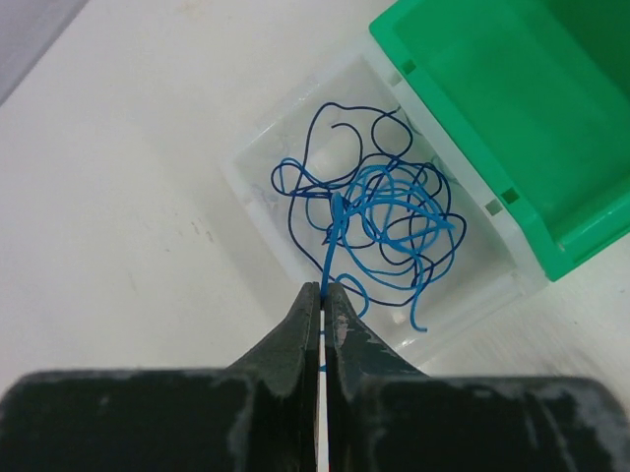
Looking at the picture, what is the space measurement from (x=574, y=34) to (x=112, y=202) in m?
0.384

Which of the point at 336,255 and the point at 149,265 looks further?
the point at 149,265

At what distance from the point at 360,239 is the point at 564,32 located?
0.634 ft

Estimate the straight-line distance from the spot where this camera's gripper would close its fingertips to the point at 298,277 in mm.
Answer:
104

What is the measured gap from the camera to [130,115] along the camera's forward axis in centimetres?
38.5

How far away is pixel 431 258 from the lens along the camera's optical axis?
0.969ft

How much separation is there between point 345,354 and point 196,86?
33.5 cm

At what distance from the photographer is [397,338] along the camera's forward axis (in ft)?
0.990

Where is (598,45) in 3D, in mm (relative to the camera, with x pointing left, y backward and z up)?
(-173, -252, 117)

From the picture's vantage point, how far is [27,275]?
1.376 feet

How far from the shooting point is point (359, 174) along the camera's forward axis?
1.010 ft

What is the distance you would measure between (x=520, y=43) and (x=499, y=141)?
0.220 feet

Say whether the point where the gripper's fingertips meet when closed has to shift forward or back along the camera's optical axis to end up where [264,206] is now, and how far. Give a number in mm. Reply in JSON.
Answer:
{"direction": "forward", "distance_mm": 116}

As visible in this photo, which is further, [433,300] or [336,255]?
[336,255]

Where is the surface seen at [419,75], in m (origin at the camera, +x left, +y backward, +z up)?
(-0.057, -0.227, 0.087)

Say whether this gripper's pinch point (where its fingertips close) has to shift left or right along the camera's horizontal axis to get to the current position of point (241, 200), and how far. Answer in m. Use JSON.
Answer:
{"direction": "left", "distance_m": 0.048}

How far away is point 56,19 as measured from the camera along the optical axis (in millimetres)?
418

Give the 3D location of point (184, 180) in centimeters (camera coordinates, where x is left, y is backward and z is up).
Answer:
(11.1, -36.5, 4.7)

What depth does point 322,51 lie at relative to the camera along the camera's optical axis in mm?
328

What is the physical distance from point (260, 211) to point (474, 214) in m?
0.144

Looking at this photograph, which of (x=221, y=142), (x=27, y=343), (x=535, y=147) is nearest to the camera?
(x=535, y=147)

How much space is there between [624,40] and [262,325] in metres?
0.302

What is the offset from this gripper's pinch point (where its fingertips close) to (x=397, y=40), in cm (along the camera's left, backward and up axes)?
(-4.2, -8.2, 12.6)

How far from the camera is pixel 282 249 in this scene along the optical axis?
254 millimetres

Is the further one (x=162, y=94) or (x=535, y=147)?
(x=162, y=94)

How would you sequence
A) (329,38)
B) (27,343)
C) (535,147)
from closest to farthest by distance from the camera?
(535,147) < (329,38) < (27,343)

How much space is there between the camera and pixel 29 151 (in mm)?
422
